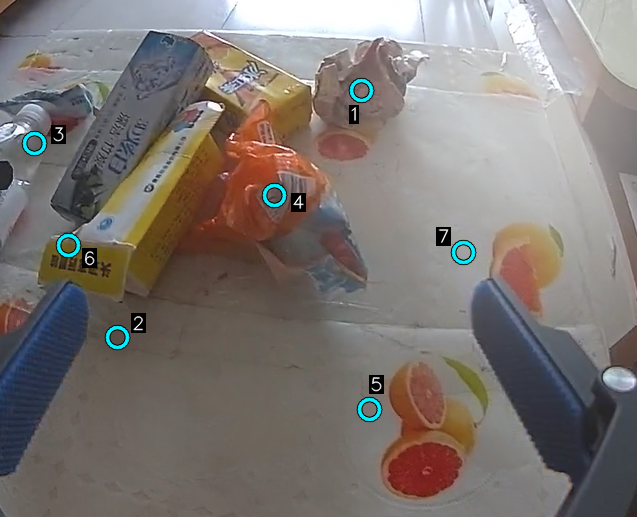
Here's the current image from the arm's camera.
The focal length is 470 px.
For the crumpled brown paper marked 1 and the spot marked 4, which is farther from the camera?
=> crumpled brown paper marked 1
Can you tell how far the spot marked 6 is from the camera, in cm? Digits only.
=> 23
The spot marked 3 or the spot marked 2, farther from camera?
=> spot marked 3
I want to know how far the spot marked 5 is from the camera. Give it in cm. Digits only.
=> 24
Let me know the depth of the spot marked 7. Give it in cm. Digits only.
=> 29
